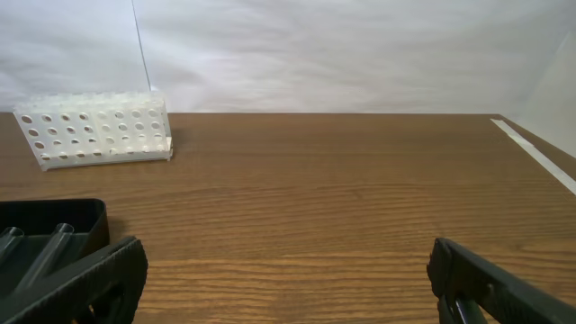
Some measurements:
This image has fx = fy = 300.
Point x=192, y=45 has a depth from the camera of 0.54 metres.
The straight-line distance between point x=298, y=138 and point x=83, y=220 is 0.35 metres.
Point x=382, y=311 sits 0.27 metres from the camera.
